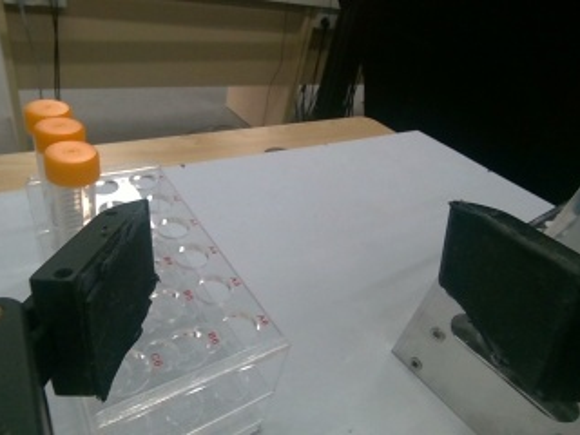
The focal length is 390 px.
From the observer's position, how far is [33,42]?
118.0 cm

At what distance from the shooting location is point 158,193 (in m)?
0.231

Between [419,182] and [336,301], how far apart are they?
0.824 ft

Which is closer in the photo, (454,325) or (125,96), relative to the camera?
(454,325)

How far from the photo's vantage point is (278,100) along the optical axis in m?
1.868

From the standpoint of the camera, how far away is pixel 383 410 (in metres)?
0.229

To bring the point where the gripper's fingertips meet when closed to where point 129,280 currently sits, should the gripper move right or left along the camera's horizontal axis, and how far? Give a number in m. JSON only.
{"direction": "left", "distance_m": 0.032}

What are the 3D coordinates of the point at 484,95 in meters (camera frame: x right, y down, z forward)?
(0.533, -0.337, 1.126)

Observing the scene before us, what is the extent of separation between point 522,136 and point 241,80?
3.561 ft

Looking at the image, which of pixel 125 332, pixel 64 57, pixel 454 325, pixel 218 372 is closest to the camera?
pixel 125 332

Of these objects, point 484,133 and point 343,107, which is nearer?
point 484,133

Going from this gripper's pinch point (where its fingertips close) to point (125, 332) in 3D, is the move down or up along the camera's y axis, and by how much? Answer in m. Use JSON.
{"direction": "down", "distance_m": 0.021}

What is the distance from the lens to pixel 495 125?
1.120m

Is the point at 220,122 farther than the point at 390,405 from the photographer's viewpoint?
Yes

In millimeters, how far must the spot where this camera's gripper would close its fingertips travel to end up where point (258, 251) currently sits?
207

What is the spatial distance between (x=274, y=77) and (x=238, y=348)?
174.0 cm

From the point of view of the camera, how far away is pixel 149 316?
0.530 ft

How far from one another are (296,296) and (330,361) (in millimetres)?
54

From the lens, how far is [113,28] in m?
1.289

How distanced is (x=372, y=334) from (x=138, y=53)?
143.6 centimetres

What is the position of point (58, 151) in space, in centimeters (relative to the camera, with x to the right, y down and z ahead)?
(-9.3, -2.7, 15.1)

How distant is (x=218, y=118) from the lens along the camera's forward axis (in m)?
2.205

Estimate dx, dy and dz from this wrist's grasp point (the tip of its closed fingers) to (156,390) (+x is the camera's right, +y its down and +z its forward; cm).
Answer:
(-4.7, 5.9, 2.3)

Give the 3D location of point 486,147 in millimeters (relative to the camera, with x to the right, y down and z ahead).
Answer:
(551, -197, 1156)

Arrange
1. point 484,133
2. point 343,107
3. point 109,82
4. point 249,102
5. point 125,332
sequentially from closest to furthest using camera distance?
point 125,332
point 484,133
point 109,82
point 343,107
point 249,102

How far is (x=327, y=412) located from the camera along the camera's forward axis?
220 millimetres

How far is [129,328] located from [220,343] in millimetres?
85
